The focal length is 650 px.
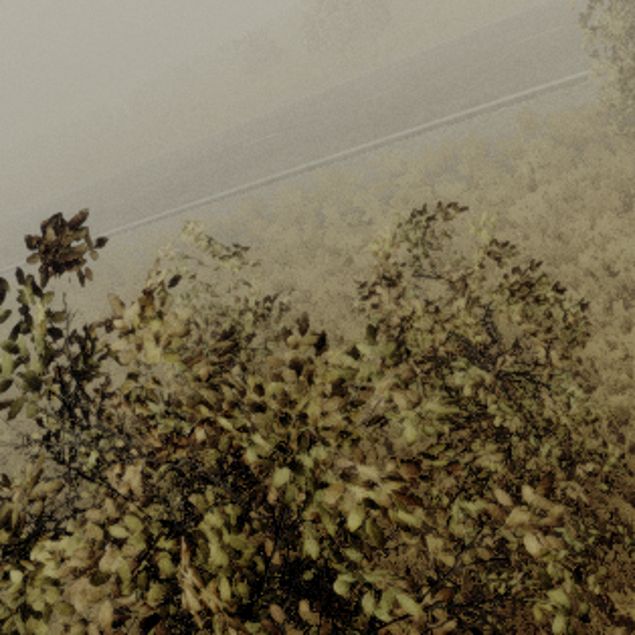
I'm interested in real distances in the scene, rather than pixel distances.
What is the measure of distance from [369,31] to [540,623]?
84.9 ft

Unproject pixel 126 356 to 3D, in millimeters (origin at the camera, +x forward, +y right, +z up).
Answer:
(3398, -1003, -181)

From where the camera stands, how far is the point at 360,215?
15.6 m

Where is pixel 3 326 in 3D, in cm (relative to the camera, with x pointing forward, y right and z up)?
(2082, -1031, -19)

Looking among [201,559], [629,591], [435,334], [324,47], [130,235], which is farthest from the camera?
[324,47]

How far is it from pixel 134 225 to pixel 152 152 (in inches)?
398

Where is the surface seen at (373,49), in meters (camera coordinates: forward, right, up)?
(25.58, 2.32, 11.21)

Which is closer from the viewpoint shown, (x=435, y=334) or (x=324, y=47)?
(x=435, y=334)

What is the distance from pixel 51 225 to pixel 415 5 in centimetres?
3080

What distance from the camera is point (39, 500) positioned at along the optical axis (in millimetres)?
2866

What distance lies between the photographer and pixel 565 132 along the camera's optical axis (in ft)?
43.8

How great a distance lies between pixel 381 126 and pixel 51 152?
34.3 m

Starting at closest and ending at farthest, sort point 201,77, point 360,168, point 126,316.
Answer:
point 126,316 < point 360,168 < point 201,77

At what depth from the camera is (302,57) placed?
31.5m

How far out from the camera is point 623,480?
7738mm

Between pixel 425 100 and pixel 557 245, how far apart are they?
877 centimetres

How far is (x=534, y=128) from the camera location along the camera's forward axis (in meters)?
14.6

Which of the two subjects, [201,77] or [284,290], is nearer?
[284,290]

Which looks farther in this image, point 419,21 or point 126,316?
point 419,21

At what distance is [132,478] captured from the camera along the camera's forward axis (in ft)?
12.8

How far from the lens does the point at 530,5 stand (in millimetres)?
21795
